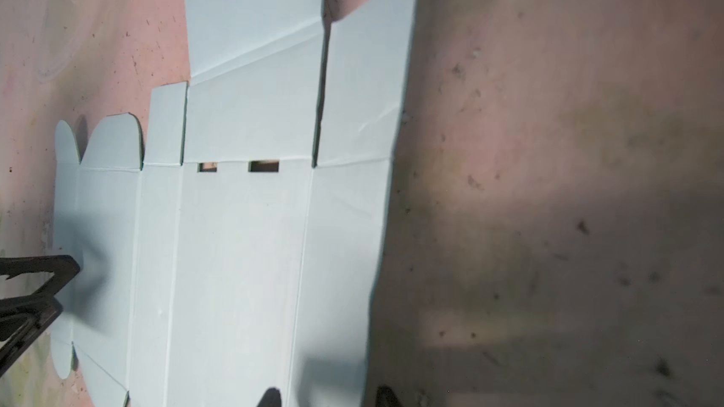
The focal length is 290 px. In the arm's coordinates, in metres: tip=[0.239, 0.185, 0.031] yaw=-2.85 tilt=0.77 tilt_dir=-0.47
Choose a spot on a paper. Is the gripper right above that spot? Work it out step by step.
Paper: pixel (240, 259)
Going straight down, the gripper lands at: (343, 385)
Error right in the image ~ -0.053 m
Error up in the image ~ 0.043 m
Image right, in the arm's axes = (cos(yaw), sin(yaw)) = (cos(-2.85), sin(-2.85)) = (-0.958, -0.287)
Image up, in the arm's axes = (-sin(yaw), cos(yaw)) = (0.287, -0.958)
Move = error right * image right + error up * image up = -0.053 * (-0.958, -0.287) + 0.043 * (0.287, -0.958) = (0.063, -0.026) m
New position = tip + move = (0.239, 0.185) + (0.063, -0.026) = (0.302, 0.159) m
Distance to move = sqrt(0.063**2 + (-0.026)**2) = 0.068 m
Lined up (within 0.02 m)? 0.068 >= 0.02, so no
